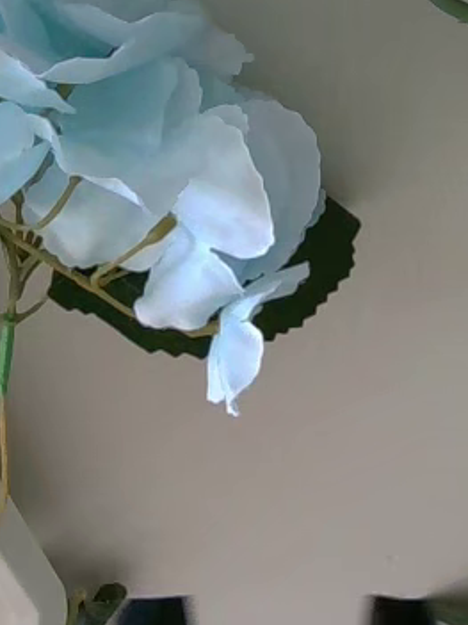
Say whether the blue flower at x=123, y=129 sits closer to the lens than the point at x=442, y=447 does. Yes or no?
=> Yes.
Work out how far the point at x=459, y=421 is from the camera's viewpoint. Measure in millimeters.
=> 301 mm.
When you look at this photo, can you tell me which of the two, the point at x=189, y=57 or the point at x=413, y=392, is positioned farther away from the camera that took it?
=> The point at x=413, y=392.
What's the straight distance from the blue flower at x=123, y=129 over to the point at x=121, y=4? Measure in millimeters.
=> 37 mm.
